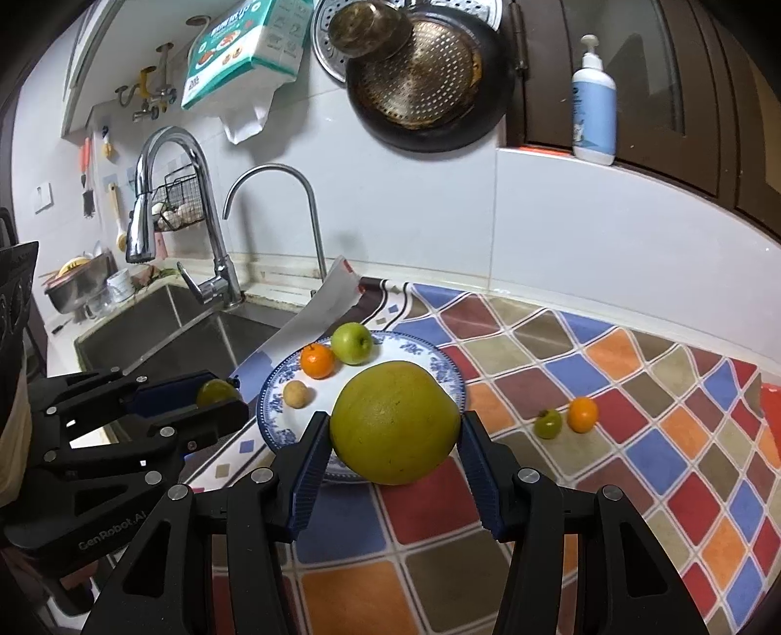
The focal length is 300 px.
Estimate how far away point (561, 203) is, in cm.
31.2
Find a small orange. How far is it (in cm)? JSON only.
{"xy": [318, 360], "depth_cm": 32.5}
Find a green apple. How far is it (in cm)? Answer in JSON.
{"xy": [351, 340], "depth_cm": 33.6}
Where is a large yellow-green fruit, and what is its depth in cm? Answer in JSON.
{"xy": [394, 422], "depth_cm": 10.0}
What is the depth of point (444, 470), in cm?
23.6
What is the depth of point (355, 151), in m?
0.390
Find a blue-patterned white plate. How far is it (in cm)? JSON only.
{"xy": [283, 424], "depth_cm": 27.4}
